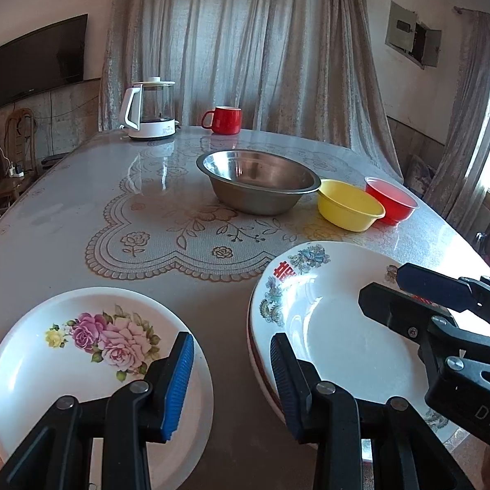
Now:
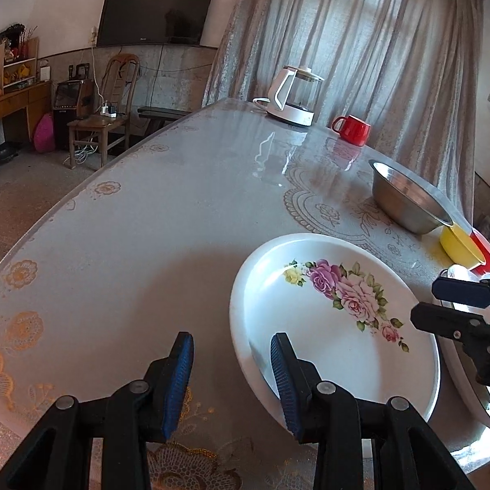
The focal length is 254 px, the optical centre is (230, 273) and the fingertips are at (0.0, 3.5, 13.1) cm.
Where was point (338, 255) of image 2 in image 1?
[98, 304]
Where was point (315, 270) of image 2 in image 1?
[78, 326]
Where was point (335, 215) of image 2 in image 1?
[143, 241]
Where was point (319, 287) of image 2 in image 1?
[80, 343]
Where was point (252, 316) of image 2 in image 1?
[12, 394]
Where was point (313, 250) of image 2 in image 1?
[70, 308]
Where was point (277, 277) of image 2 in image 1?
[39, 345]
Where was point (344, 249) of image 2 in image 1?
[101, 296]
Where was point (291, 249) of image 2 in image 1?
[46, 315]
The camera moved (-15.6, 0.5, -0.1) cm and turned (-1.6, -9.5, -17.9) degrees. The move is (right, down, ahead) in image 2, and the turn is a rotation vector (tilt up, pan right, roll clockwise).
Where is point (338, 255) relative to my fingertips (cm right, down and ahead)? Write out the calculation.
In image 1: (98, 304)
Lens distortion: too large to triangulate
Depth by eye ≈ 18.3 cm
Right of the camera ≈ 8.3 cm
Down from the camera ≈ -1.4 cm
From the fingertips = (right, down, depth) − fingertips = (8.3, -1.4, 18.3) − (0.0, 3.5, 13.1) = (8.3, -4.9, 5.2) cm
Between the fingers? no
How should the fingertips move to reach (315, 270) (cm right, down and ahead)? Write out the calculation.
In image 1: (78, 326)
Lens distortion: too large to triangulate
Depth by eye ≈ 18.1 cm
Right of the camera ≈ 6.3 cm
Down from the camera ≈ -0.2 cm
From the fingertips = (right, down, depth) − fingertips = (6.3, -0.2, 18.1) − (0.0, 3.5, 13.1) = (6.3, -3.7, 5.0) cm
Between the fingers? no
